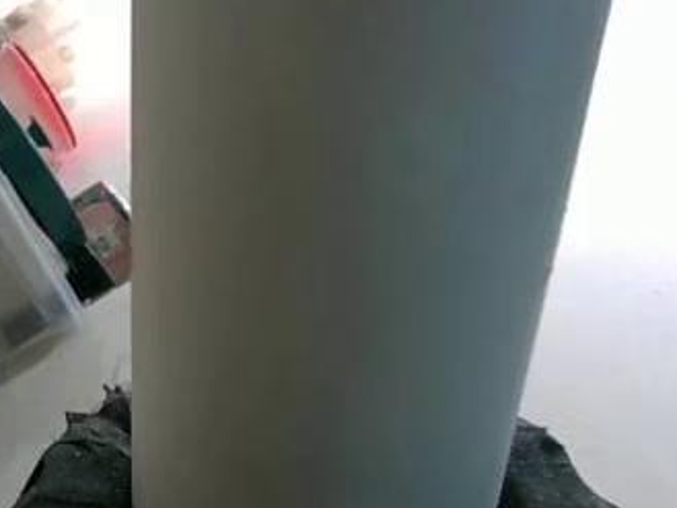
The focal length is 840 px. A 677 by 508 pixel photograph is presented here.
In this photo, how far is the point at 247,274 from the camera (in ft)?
0.187

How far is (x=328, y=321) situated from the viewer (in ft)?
0.186

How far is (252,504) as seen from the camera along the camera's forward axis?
0.061 meters

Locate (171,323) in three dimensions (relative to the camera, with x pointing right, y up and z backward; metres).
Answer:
(-0.012, -0.005, -0.062)

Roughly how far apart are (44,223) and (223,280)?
102.1cm

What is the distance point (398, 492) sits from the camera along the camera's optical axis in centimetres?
6.1

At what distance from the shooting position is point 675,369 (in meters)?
0.770

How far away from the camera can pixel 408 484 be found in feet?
0.202

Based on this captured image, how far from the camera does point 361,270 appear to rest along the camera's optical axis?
56mm

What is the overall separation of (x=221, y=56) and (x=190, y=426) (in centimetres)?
2.6

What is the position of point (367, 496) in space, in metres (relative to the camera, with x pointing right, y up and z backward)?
(0.002, -0.017, -0.061)

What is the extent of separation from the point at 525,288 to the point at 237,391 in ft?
0.071

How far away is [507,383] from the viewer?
0.209 feet

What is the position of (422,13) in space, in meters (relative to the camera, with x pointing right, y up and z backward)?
(0.005, 0.014, -0.053)

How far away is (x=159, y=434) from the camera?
6.5 centimetres
